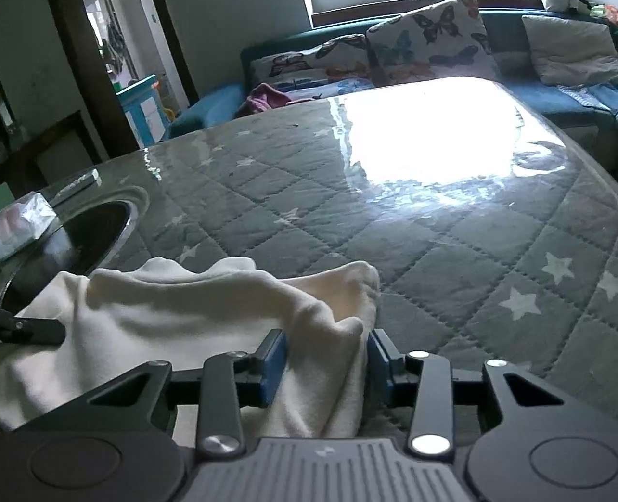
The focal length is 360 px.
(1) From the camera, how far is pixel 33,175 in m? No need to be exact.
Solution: roughly 2.2 metres
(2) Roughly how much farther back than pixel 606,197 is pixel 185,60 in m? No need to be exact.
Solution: roughly 1.6 metres
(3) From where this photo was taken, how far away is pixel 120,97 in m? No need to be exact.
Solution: roughly 2.4 metres
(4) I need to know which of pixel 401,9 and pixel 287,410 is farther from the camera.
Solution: pixel 401,9
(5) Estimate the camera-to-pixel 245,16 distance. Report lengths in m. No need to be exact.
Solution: roughly 1.6 metres
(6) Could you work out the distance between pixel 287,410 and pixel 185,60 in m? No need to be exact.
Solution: roughly 2.2 metres
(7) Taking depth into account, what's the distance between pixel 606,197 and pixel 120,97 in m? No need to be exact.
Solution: roughly 3.1 metres
